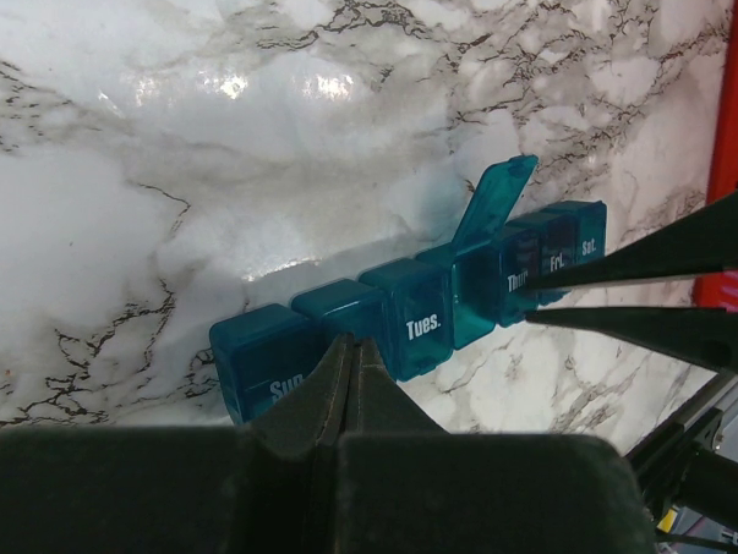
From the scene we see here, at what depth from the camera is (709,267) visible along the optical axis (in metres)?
0.142

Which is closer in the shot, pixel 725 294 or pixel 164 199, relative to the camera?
pixel 164 199

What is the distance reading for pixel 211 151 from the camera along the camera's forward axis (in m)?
0.139

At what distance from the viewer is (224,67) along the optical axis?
0.136 m

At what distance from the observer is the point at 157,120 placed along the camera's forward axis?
0.421ft

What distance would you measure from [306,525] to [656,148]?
1.117ft

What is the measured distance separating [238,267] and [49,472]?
121 millimetres

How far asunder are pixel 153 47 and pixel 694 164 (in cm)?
37.9

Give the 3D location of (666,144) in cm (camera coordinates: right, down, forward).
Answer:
(20.0, -8.9, 31.9)

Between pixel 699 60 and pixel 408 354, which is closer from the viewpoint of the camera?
pixel 408 354

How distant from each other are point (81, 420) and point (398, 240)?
121 mm

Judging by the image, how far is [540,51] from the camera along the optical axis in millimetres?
218

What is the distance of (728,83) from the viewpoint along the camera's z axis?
0.352m

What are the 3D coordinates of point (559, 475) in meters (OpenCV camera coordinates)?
(0.013, 0.014, 0.032)

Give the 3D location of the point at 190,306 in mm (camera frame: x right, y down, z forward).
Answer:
(-54, 9, 144)

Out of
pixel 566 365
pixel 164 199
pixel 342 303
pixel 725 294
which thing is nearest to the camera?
pixel 164 199

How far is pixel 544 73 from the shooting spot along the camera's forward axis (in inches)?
8.80

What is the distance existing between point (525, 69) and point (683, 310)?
0.419ft

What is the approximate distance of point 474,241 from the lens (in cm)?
18.2

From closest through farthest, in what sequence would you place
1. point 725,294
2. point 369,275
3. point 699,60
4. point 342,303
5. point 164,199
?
point 164,199 → point 342,303 → point 369,275 → point 699,60 → point 725,294

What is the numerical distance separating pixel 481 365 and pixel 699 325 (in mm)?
115

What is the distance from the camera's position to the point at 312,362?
0.488 ft

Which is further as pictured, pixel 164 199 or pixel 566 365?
pixel 566 365
